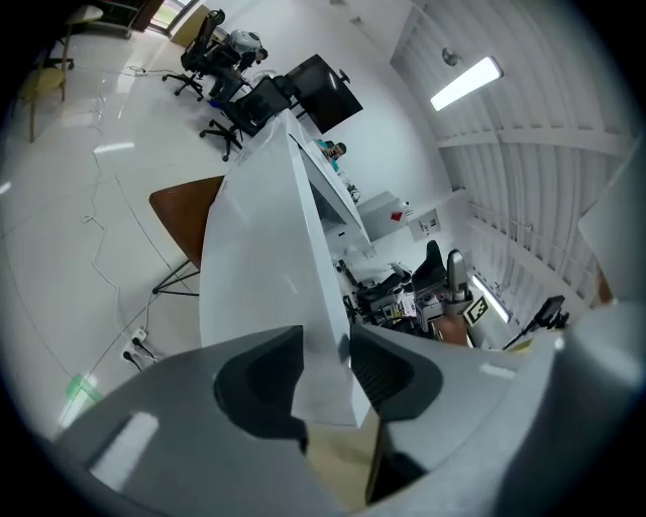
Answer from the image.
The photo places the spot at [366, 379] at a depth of 0.07 meters.
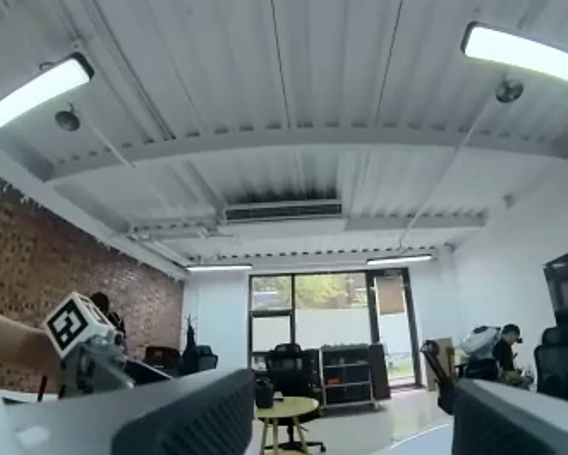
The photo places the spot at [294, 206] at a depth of 3.53 meters.
